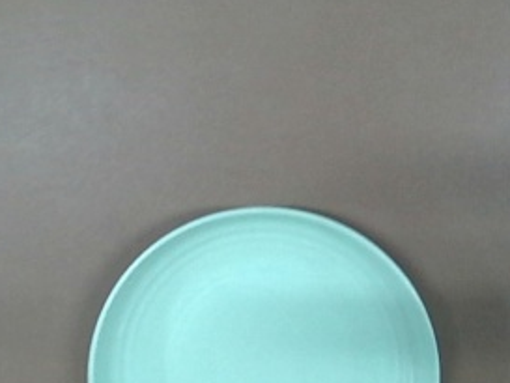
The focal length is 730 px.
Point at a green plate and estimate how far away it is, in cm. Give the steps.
Location: (266, 378)
Opposite edges: (90, 377), (438, 377)
Size in pixels = 438 - 90 = 348 px
True size: about 19.8 cm
Depth = focal length * true size / size in pixels = 730 * 19.8 / 348 = 41.5 cm
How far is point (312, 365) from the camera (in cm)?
43.1
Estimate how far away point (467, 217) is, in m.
0.424
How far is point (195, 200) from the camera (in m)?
0.426
